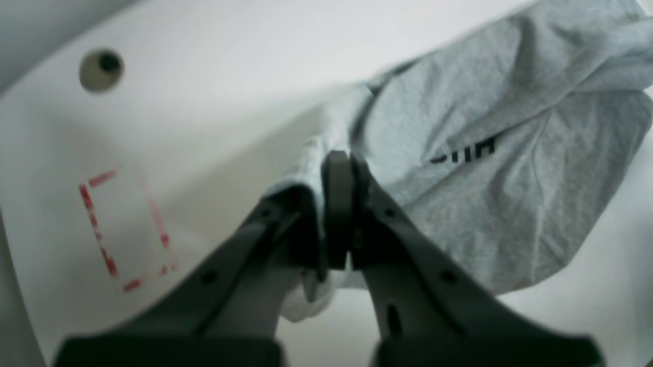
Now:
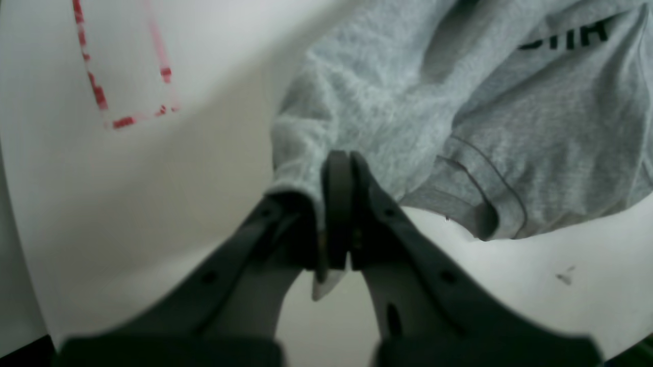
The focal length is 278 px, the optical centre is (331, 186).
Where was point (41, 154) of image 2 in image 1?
[63, 323]
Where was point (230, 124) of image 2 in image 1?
hidden
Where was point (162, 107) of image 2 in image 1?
[164, 267]
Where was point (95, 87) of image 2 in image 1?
[107, 260]
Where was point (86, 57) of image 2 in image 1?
[99, 236]
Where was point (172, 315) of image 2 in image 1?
on the gripper
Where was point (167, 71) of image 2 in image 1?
[166, 238]
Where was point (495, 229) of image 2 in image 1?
hidden
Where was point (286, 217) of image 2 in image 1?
on the gripper
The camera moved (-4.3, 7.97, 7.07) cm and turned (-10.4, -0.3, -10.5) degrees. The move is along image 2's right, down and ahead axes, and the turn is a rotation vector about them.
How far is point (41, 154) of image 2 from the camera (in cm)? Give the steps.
Match in image 1: (63, 323)
Lens distortion: too large to triangulate
Depth by eye ≈ 29.9 cm
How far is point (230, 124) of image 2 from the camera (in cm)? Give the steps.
Match in image 1: hidden, so can't triangulate
Depth by eye ≈ 27.5 cm
